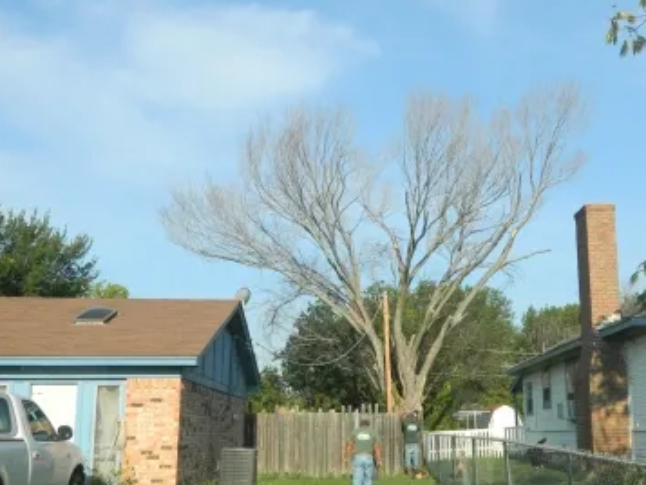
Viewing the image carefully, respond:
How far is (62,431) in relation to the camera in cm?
1233

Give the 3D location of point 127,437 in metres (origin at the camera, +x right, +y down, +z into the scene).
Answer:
(-3.31, 3.31, 15.90)

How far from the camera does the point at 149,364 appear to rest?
16.0 m

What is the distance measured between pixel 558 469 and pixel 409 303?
31.7m

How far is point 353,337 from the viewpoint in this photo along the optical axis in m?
42.1

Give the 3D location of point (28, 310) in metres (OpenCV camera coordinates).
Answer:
(-6.43, 1.49, 20.63)

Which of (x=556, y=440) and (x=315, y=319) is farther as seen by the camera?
(x=315, y=319)

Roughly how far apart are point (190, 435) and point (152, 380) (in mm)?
1612

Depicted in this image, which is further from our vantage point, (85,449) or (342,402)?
(342,402)

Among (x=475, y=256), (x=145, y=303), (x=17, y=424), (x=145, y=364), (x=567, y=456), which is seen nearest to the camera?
(x=567, y=456)

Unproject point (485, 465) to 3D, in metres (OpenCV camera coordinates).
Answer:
(2.89, 3.97, 16.11)

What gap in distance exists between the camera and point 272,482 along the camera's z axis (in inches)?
874

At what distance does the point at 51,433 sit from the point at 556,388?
16.3m

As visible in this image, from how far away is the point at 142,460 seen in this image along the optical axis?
51.7ft

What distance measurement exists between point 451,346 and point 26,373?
112 ft

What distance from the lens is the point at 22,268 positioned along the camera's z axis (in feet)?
118

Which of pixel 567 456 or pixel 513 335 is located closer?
pixel 567 456

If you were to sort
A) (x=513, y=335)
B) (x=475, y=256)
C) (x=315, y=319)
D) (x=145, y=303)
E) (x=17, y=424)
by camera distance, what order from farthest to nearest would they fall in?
(x=513, y=335) > (x=315, y=319) > (x=475, y=256) > (x=145, y=303) > (x=17, y=424)

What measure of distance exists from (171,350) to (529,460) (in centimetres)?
639

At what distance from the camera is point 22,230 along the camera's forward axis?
36715mm

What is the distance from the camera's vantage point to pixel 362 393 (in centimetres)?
4421

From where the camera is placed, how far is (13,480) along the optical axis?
10626mm

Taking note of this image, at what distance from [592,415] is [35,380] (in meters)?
11.4
